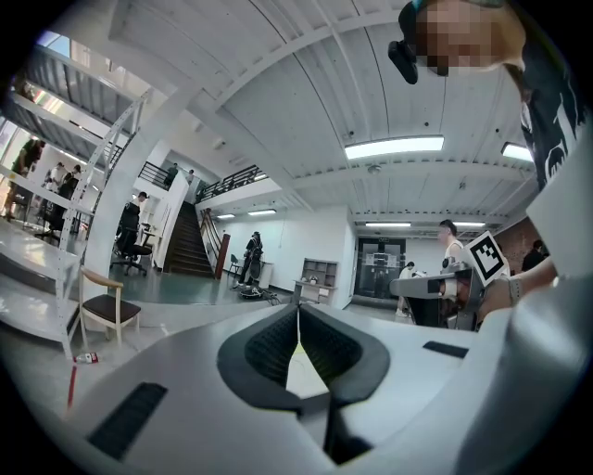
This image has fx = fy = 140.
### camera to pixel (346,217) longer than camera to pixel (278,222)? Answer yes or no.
no

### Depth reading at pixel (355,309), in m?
3.79m

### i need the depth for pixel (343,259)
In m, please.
3.24m

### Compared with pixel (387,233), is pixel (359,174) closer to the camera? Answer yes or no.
yes

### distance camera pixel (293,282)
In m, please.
3.57m

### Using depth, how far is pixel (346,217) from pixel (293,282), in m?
2.19m

